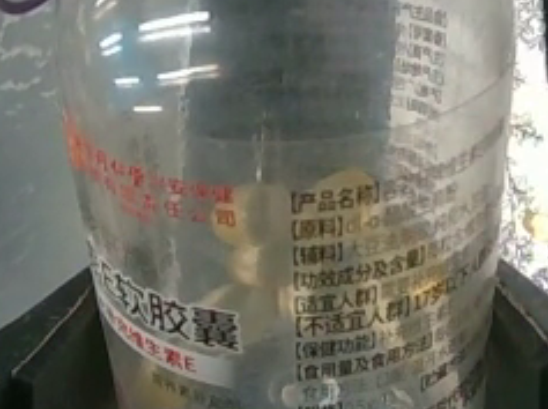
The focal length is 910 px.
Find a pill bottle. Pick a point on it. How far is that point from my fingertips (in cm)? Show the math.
Where the fingertips would meet: at (296, 275), depth ~ 14.9 cm
Pill bottle: at (285, 10), depth ~ 7.9 cm
Ahead = object depth - fingertip depth = 7.9 - 14.9 = -7.0 cm
Right of the fingertips ~ 0.0 cm
Down from the fingertips ~ -3.2 cm
Distance = sqrt(ahead**2 + right**2 + down**2) = sqrt((-7.0)**2 + 0.0**2 + (-3.2)**2) = 7.7 cm
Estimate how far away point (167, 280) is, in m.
0.09
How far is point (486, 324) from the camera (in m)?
0.11
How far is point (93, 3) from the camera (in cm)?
8.6
